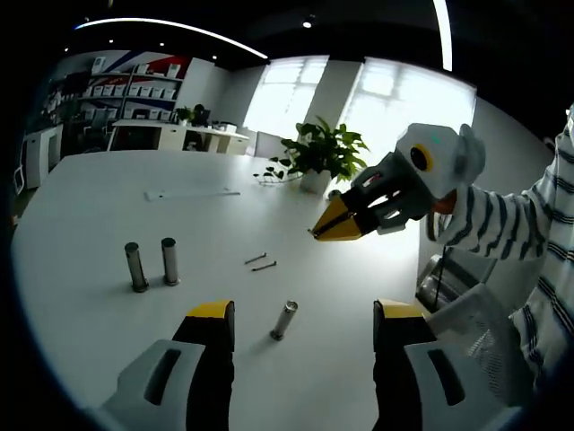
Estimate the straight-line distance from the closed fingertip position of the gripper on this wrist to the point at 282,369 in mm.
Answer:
120

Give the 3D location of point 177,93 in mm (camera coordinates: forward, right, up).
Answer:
(3252, -3119, 3177)

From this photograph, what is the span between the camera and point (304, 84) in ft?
9.30

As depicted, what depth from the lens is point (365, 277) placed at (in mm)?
391

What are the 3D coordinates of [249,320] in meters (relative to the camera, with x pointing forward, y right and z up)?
(0.211, -0.064, -0.127)

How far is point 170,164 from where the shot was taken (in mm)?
598

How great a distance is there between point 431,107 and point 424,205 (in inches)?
104.37

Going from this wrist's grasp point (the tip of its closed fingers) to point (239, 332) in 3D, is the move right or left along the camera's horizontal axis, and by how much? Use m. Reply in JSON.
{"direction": "left", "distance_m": 0.075}

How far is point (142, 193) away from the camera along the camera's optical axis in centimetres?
35.4

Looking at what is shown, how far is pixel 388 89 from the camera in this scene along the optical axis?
78.85 inches

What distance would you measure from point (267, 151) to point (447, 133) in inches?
66.85

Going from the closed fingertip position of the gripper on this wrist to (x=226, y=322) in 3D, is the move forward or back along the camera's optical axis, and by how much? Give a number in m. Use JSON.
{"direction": "back", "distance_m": 0.037}

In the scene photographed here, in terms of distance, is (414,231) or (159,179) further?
(414,231)

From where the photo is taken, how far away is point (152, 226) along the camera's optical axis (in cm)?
28.0

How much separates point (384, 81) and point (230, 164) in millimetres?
2589

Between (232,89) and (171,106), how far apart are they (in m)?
1.70

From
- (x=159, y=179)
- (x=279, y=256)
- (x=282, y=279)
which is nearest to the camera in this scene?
(x=282, y=279)

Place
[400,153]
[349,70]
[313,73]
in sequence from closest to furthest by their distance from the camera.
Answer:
[400,153], [349,70], [313,73]

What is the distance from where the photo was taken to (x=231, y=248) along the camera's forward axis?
328mm

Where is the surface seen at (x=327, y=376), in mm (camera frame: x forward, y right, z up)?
(165, 32, -185)

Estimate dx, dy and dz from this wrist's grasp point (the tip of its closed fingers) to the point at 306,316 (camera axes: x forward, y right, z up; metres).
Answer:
(0.132, 0.005, -0.080)

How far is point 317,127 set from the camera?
2.558ft

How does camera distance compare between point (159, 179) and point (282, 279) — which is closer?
point (282, 279)

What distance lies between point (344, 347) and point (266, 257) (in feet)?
0.69

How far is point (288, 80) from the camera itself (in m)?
3.03

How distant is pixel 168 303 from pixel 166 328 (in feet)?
0.12

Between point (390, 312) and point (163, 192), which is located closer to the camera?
point (390, 312)
